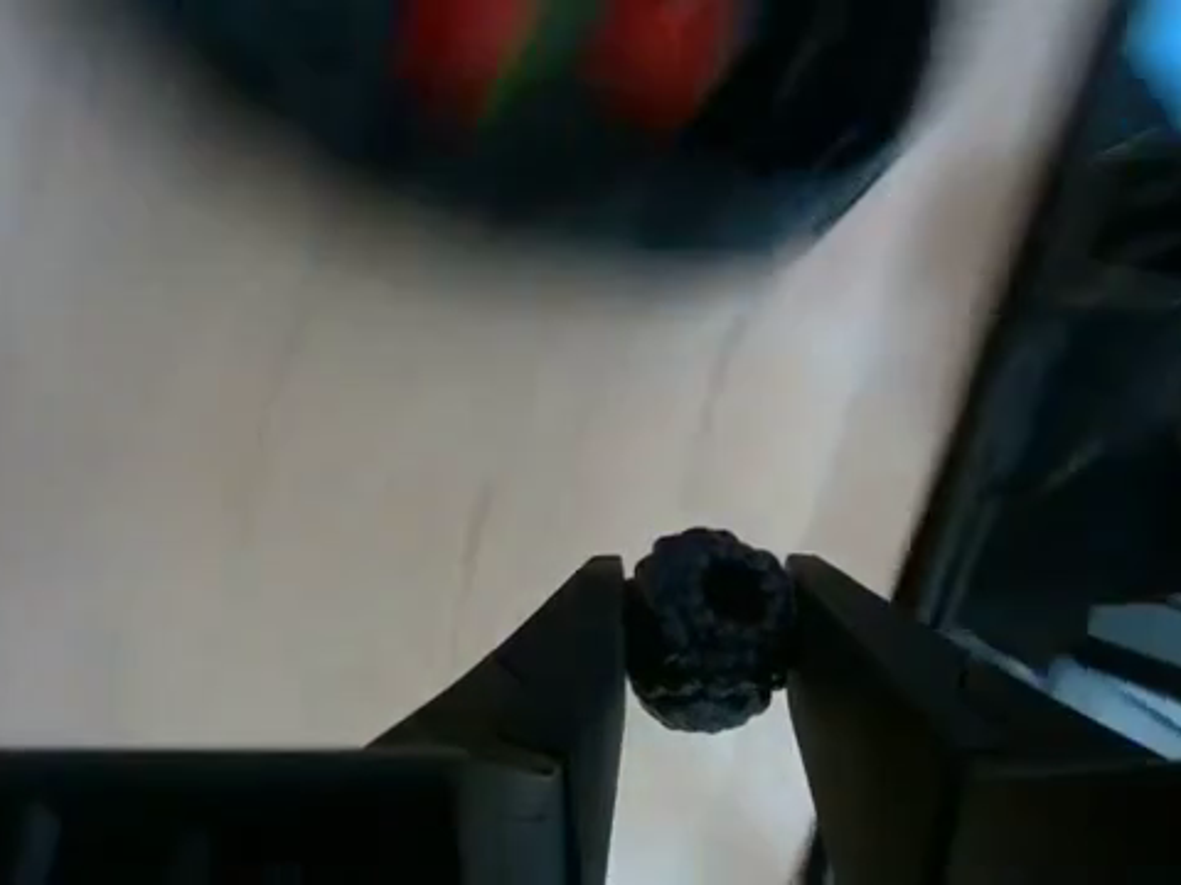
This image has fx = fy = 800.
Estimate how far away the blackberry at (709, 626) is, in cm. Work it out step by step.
Real size ≈ 2.4 cm
Edge pixels: (709, 532), (709, 731)
Size in the image = 731 - 532 = 199 px
Distance from the camera = focal length * real size / size in the image = 800 * 2.4 / 199 = 9.6 cm
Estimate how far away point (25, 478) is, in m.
0.142
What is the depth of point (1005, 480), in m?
0.278
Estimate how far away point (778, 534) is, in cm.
24.2
